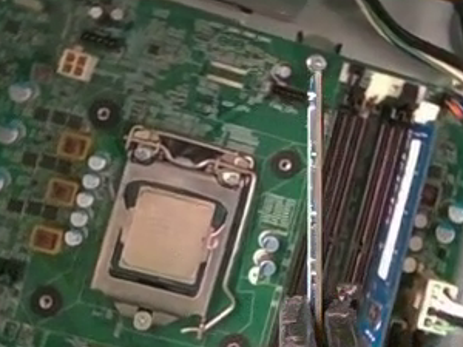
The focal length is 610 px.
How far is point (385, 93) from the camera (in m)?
0.246
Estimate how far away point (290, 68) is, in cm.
24.4
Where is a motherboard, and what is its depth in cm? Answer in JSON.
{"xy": [82, 190], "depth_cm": 23.9}
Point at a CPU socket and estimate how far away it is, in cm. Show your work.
Location: (184, 190)
Opposite edges: (153, 313), (195, 142)
Size in pixels = sqrt((195 - 153)^2 + (313 - 142)^2) = 176 px
True size ≈ 6.8 cm
Depth = focal length * true size / size in pixels = 610 * 6.8 / 176 = 23.6 cm
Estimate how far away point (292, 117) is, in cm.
25.3
